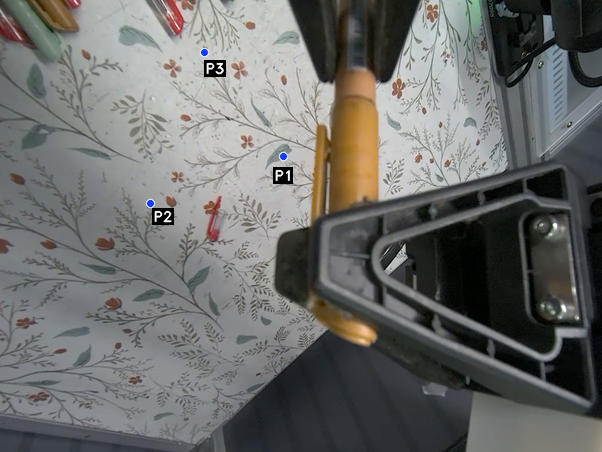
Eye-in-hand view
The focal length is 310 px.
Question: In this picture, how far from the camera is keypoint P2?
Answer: 0.342 m

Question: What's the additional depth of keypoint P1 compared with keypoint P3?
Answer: 0.066 m

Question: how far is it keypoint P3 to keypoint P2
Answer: 0.145 m

